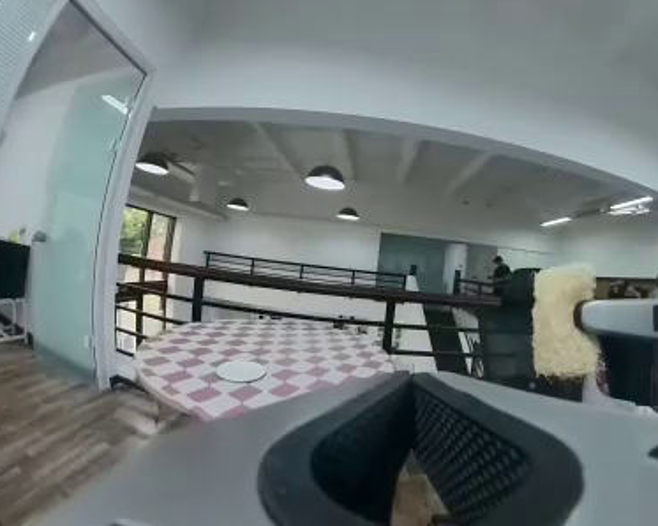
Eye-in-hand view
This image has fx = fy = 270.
Find the depth of the plate at 240,373.
=> approx. 36.4 inches
Find the depth of the point at 618,316.
=> approx. 4.5 inches
Find the depth of the point at 554,413.
=> approx. 2.0 inches
Find the depth of the point at 217,403.
=> approx. 28.5 inches
Find the depth of the point at 269,339.
=> approx. 50.2 inches
Find the depth of the point at 226,394.
=> approx. 30.6 inches
Roughly how far is the plate at 240,373 from the point at 269,339 in the actual scene?
=> approx. 13.9 inches
